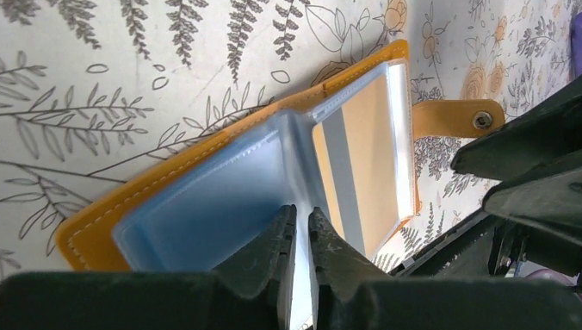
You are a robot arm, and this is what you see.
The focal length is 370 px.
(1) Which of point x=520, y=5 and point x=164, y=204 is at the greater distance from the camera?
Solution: point x=520, y=5
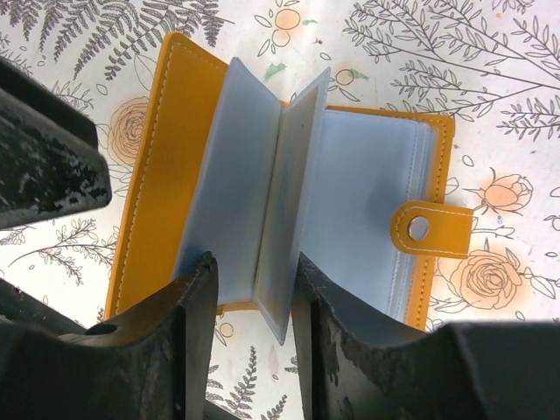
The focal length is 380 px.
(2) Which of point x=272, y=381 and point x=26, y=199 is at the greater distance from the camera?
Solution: point x=272, y=381
